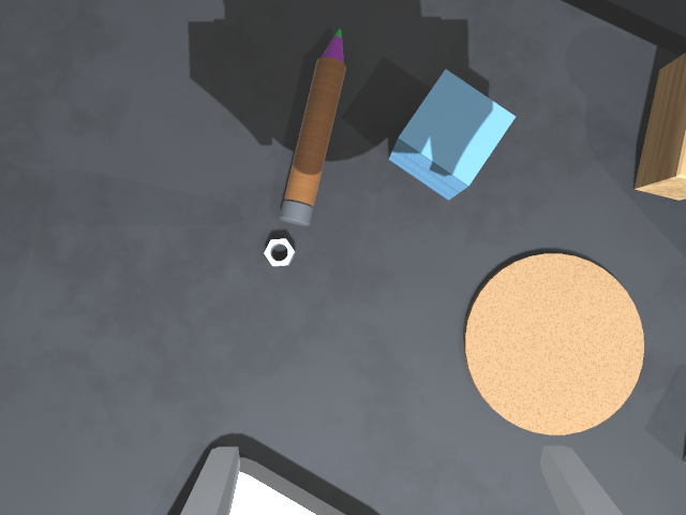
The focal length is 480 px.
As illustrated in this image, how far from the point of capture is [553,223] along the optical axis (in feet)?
0.788

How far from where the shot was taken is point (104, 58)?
241 mm

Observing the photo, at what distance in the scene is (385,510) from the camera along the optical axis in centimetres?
23.2

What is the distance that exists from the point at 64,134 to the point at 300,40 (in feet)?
0.416

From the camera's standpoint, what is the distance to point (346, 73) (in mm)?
242

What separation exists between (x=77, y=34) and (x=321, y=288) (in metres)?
0.177

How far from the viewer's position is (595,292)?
235mm

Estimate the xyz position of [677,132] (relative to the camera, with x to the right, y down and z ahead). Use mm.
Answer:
(152, -57, 217)

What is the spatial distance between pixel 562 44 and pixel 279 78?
0.145 m

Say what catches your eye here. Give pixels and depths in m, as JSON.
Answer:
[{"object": "cube", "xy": [450, 136], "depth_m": 0.204}, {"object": "nut", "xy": [272, 246], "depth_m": 0.231}, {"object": "coaster", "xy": [553, 343], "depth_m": 0.233}, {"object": "marker", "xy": [314, 134], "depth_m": 0.226}]

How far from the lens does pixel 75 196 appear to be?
9.33 inches

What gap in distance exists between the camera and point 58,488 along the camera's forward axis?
230 mm

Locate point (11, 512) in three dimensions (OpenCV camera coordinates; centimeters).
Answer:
(-15.9, 12.2, 22.9)

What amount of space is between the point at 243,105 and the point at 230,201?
49 millimetres

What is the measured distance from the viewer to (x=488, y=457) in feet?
0.768
